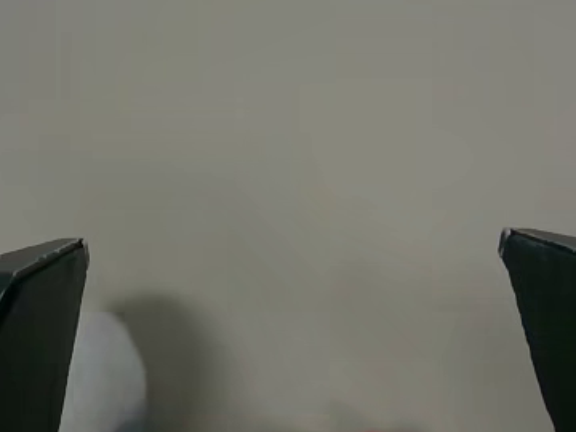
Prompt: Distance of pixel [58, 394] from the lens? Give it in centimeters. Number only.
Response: 8.6

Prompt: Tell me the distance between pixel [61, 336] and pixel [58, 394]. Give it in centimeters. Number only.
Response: 0.8

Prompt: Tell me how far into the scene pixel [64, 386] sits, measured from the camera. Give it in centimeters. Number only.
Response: 8.9

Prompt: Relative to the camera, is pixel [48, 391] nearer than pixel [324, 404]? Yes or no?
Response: yes

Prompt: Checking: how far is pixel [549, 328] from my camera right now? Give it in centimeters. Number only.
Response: 9.4

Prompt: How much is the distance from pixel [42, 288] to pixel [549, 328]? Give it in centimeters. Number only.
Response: 7.0

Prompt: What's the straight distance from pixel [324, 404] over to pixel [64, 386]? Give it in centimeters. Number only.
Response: 12.1

